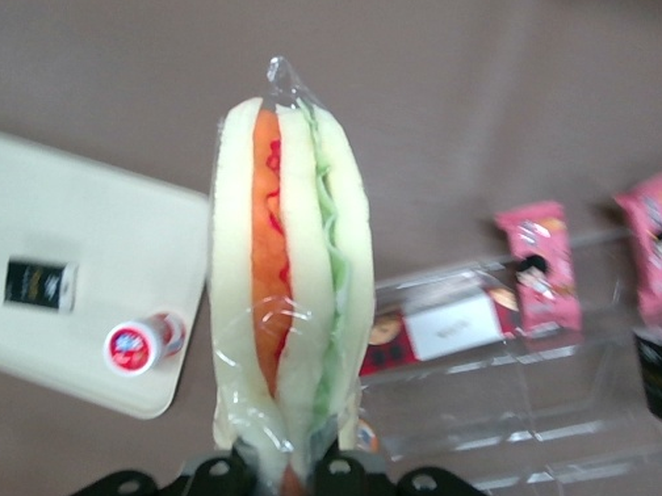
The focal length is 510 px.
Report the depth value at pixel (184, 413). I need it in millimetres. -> Pixel (184, 413) appears at a camera distance of 583 millimetres.
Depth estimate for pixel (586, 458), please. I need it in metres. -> The range from the camera to pixel (586, 458) is 0.531 metres.
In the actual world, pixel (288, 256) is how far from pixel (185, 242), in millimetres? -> The distance separating pixel (288, 256) and pixel (185, 242) is roughly 476 millimetres.
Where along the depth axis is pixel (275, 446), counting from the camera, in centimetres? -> The range from the camera to pixel (275, 446) is 11.7 centimetres.
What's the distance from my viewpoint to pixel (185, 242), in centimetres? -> From the lens, pixel (185, 242) is about 57.8 centimetres away.
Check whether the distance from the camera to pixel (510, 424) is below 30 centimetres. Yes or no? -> no
